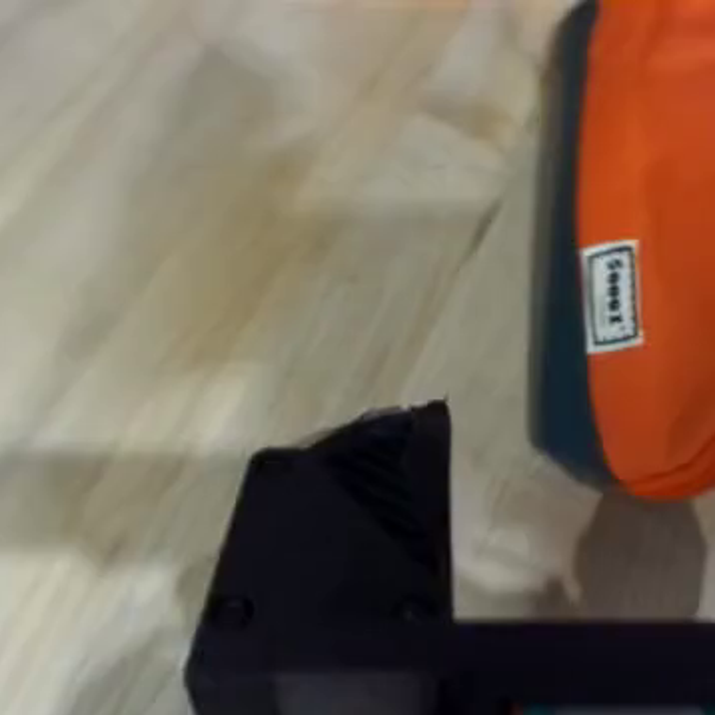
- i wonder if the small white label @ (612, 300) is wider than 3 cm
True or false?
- False.
